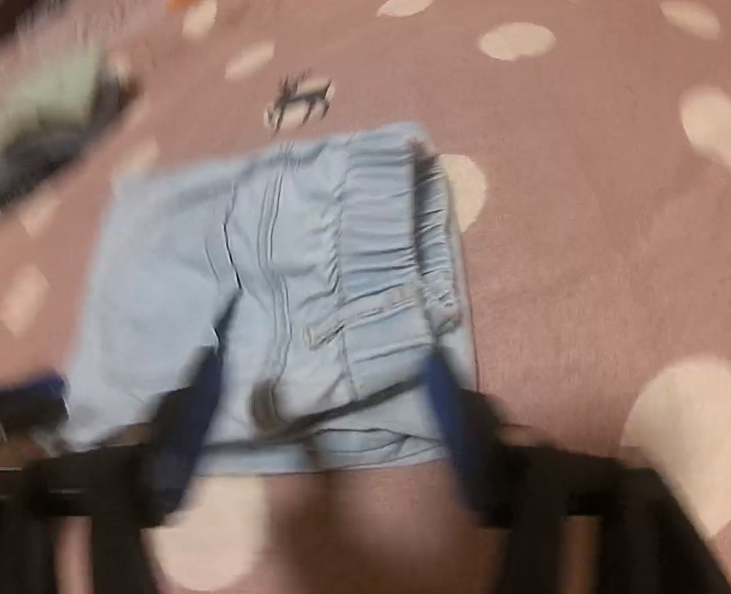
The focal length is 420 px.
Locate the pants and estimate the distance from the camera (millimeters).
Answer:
[274, 282], 202 millimeters

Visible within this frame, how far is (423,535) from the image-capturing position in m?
0.133

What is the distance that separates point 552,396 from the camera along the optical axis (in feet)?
0.478

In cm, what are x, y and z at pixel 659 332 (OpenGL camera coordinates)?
(12.3, -1.8, -14.1)

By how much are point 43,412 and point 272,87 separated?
1.162 ft

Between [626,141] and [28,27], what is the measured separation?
1.561 m

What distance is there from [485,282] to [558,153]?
0.095 metres

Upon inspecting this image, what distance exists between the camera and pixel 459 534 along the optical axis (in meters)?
0.130

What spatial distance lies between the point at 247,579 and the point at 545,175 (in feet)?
0.792

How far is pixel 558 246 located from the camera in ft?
0.584

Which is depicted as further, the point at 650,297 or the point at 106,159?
the point at 106,159

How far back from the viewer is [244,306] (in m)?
0.200

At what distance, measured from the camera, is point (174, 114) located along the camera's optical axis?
0.419 m

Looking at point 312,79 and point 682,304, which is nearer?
point 682,304

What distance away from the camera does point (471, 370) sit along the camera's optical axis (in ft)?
0.527

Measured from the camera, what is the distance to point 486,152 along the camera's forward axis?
22.5 centimetres

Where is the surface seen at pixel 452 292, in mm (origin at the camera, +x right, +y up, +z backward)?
(37, 1, -174)

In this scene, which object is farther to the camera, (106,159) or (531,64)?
(106,159)
